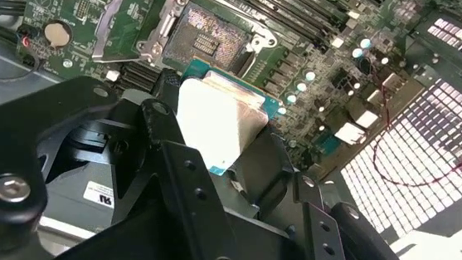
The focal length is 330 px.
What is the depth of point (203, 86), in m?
0.14
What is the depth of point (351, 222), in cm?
10.6
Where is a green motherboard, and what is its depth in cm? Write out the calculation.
Position in the image: (309, 16)
Edges: (35, 50), (405, 50)
Size in pixels = 405 - 35 = 370 px
Real size: about 31.7 cm
Depth = focal length * real size / size in pixels = 330 * 31.7 / 370 = 28.3 cm
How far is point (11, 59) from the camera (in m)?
0.28
